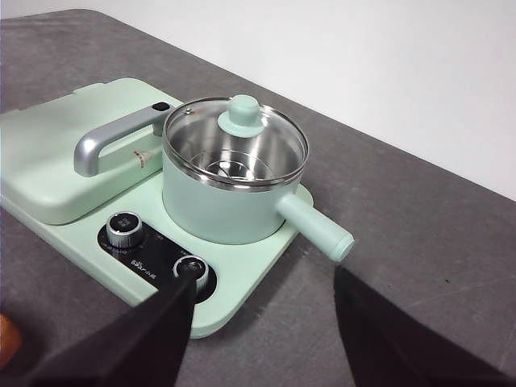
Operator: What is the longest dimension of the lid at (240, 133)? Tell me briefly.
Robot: In the real world, the longest dimension of the lid at (240, 133) is about 153 mm.
